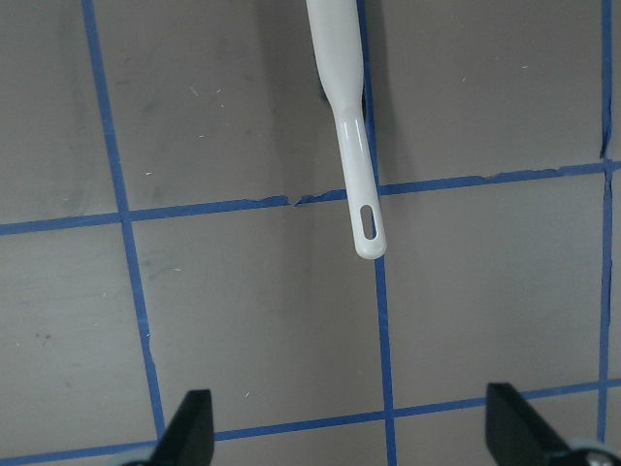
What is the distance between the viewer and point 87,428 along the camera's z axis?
0.456 m

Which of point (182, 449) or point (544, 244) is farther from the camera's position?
point (544, 244)

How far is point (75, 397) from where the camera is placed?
449 mm

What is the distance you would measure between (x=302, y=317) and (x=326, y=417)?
114 millimetres

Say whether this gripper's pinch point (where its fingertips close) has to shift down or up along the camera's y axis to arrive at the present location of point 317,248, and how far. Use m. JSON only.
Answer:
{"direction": "up", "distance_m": 0.045}

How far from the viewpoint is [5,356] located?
43.6 centimetres

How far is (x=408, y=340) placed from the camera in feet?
1.519

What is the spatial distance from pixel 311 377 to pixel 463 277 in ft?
0.606

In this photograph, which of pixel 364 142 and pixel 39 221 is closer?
pixel 364 142

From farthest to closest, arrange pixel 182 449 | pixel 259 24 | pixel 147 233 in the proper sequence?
pixel 147 233
pixel 259 24
pixel 182 449

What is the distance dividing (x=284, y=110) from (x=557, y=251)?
307mm

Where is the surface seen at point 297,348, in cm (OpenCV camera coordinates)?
(-1.5, 11.5, 45.6)

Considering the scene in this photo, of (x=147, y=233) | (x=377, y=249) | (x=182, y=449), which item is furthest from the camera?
(x=147, y=233)

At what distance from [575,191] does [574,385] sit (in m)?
0.212

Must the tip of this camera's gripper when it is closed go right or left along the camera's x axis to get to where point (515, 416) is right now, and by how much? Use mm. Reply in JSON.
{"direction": "right", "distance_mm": 44}

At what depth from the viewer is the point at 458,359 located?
0.471 m

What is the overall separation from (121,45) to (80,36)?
0.117 ft

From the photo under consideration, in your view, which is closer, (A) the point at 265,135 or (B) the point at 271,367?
(A) the point at 265,135

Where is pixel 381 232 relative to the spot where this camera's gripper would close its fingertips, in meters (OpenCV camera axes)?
(0.042, -0.060, 0.192)

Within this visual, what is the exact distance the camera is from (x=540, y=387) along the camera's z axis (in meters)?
0.485

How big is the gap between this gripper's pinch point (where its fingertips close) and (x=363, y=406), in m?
0.339

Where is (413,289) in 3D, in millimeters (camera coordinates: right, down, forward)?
(103, 55, 453)

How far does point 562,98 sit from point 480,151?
3.62 inches

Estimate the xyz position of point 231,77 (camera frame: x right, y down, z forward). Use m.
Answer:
(-0.072, -0.141, 0.404)

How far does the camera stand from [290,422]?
1.545ft

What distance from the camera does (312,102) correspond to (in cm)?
41.3

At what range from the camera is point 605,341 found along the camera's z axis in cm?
48.0
